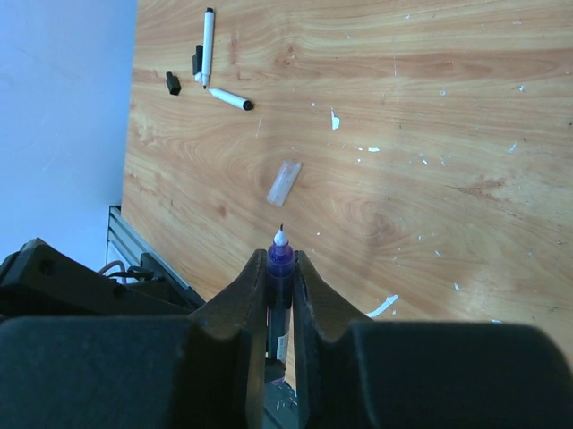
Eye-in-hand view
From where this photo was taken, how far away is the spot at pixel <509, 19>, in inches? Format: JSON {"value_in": 6.8}
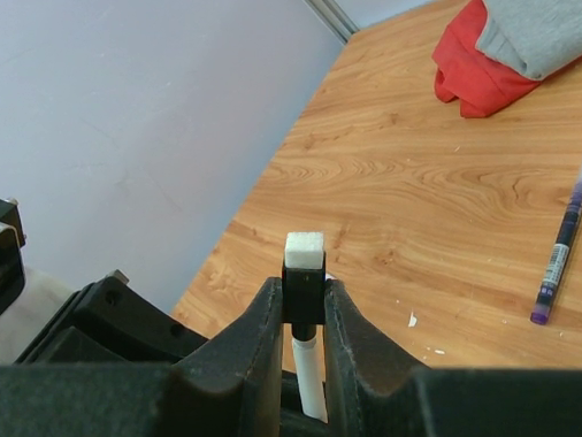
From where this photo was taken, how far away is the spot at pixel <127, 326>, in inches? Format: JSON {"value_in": 7.6}
